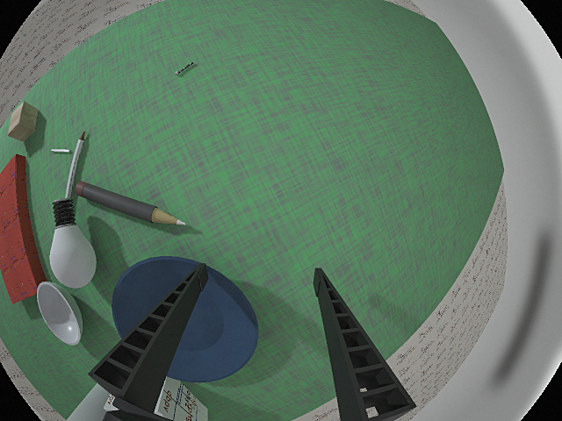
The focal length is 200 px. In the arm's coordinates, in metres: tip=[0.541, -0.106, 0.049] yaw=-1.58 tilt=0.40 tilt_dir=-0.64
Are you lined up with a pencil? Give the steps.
Pencil: at (75, 166)
Where the gripper would land: (253, 263)
Offset right in the picture ~ -0.205 m
Offset up in the picture ~ 0.092 m
Picture right, in the arm's axes = (cos(yaw), sin(yaw)) = (cos(-1.58), sin(-1.58)) = (-0.009, -1.000)
Picture up, in the arm's axes = (-sin(yaw), cos(yaw)) = (1.000, -0.009)
Move = offset right * picture right + offset up * picture up = -0.205 * (-0.009, -1.000) + 0.092 * (1.000, -0.009) = (0.094, 0.204) m
Target = tip + move = (0.541, -0.106) + (0.094, 0.204) = (0.635, 0.098) m
Length of the move = sqrt(0.094**2 + 0.204**2) = 0.225 m
Lined up (within 0.02 m)? 0.225 >= 0.02, so no
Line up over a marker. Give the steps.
Marker: at (125, 204)
Where the gripper would land: (253, 263)
Offset right in the picture ~ -0.120 m
Offset up in the picture ~ 0.052 m
Picture right, in the arm's axes = (cos(yaw), sin(yaw)) = (cos(-1.58), sin(-1.58)) = (-0.009, -1.000)
Picture up, in the arm's axes = (-sin(yaw), cos(yaw)) = (1.000, -0.009)
Move = offset right * picture right + offset up * picture up = -0.120 * (-0.009, -1.000) + 0.052 * (1.000, -0.009) = (0.053, 0.120) m
Target = tip + move = (0.541, -0.106) + (0.053, 0.120) = (0.594, 0.014) m
Length of the move = sqrt(0.053**2 + 0.120**2) = 0.131 m
Lined up to begin with (within 0.02 m)? 0.131 >= 0.02, so no
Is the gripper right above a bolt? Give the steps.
Bolt: at (183, 68)
Where the gripper would land: (253, 263)
Offset right in the picture ~ -0.089 m
Offset up in the picture ~ 0.202 m
Picture right, in the arm's axes = (cos(yaw), sin(yaw)) = (cos(-1.58), sin(-1.58)) = (-0.009, -1.000)
Picture up, in the arm's axes = (-sin(yaw), cos(yaw)) = (1.000, -0.009)
Move = offset right * picture right + offset up * picture up = -0.089 * (-0.009, -1.000) + 0.202 * (1.000, -0.009) = (0.203, 0.087) m
Target = tip + move = (0.541, -0.106) + (0.203, 0.087) = (0.744, -0.019) m
Length of the move = sqrt(0.203**2 + 0.087**2) = 0.221 m
Lined up (within 0.02 m)? 0.221 >= 0.02, so no
